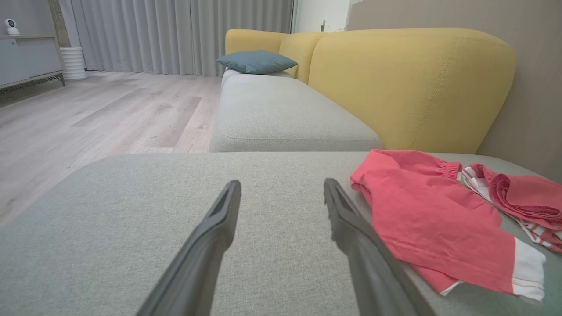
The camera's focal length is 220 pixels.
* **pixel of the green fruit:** Green fruit not found
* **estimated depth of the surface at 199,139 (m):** 1.3
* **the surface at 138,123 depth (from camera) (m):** 1.5
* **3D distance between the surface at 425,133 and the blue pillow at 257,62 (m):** 1.3
